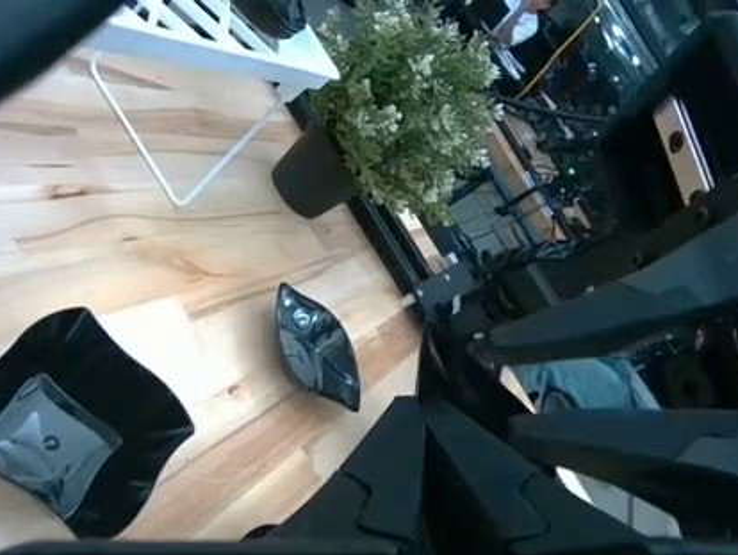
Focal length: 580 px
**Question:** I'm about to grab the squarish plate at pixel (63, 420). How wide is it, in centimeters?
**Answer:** 9.0 cm

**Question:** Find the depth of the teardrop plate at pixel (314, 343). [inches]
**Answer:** 17.8 in

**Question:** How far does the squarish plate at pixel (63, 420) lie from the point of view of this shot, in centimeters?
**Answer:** 28.1 cm

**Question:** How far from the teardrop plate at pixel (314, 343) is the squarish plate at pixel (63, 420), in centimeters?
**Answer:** 20.4 cm

